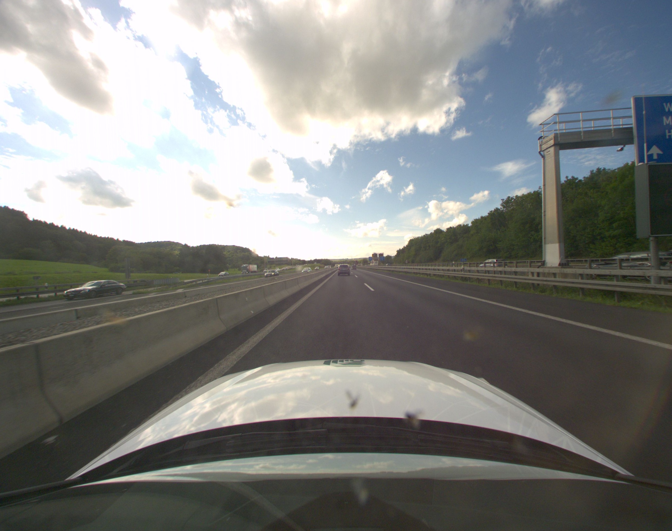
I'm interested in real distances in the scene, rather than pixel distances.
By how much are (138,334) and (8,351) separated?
119cm

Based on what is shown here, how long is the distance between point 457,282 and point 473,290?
5.86 meters

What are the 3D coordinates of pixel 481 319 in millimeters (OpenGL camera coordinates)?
(3741, -1468, -6691)

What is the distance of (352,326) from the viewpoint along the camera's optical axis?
629 cm

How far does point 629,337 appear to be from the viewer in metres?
4.92

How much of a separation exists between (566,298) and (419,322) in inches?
305

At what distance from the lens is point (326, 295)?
1291 centimetres

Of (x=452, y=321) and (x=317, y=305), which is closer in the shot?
(x=452, y=321)

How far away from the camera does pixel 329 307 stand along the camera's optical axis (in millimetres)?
9234

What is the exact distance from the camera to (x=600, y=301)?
9143mm

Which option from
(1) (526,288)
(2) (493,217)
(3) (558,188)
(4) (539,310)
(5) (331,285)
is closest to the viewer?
(4) (539,310)

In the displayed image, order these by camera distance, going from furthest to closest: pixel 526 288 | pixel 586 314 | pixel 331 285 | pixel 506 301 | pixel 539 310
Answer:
pixel 331 285, pixel 526 288, pixel 506 301, pixel 539 310, pixel 586 314

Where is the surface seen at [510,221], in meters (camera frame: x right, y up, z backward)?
(32.39, 7.99, -48.02)

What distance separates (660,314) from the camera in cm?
687

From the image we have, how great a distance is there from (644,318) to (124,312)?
1271cm

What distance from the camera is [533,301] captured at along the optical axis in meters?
9.66

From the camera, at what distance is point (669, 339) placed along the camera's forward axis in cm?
469

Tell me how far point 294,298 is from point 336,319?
5.55 meters

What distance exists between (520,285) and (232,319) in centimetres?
1585

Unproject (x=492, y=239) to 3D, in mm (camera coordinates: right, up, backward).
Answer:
(30274, 4872, -50027)

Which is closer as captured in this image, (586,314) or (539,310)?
(586,314)

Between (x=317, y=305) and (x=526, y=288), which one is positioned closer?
(x=317, y=305)

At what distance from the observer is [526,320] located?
255 inches
